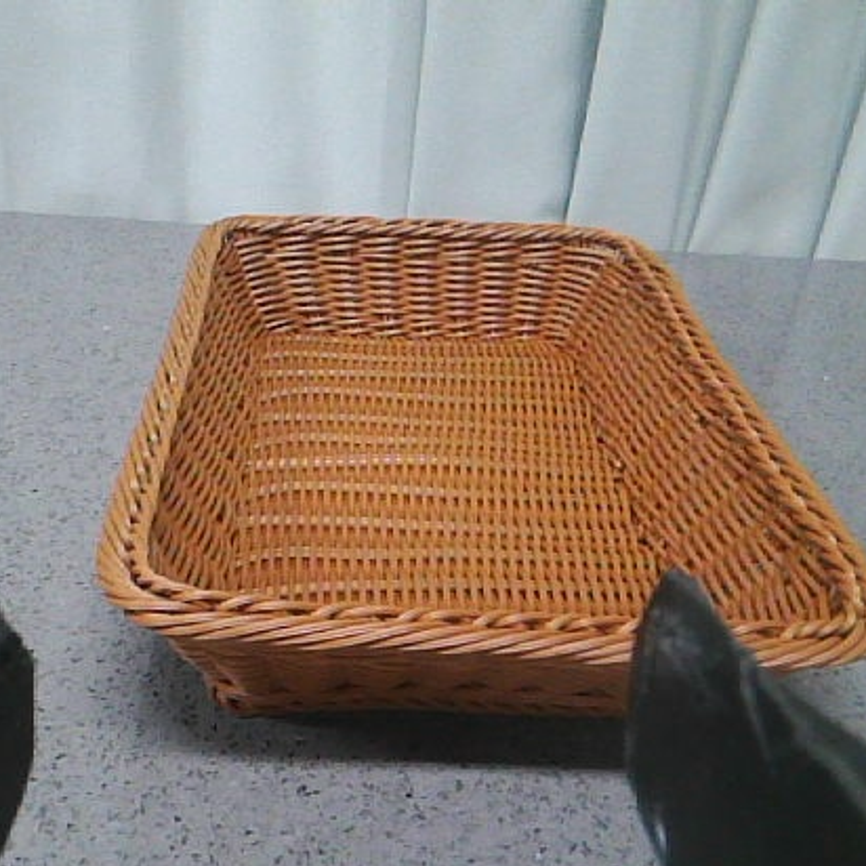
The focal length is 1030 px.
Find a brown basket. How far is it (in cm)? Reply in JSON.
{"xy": [429, 446], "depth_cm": 48.0}
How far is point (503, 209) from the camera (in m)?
0.745
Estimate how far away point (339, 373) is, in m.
0.537
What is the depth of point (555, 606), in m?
0.389
